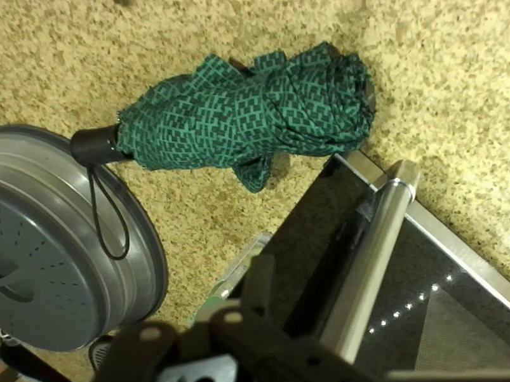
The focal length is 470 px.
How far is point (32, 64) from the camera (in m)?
0.425
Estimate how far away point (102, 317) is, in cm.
46.9
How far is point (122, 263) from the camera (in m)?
0.465
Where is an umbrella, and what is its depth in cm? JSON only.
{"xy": [251, 117], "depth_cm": 31.3}
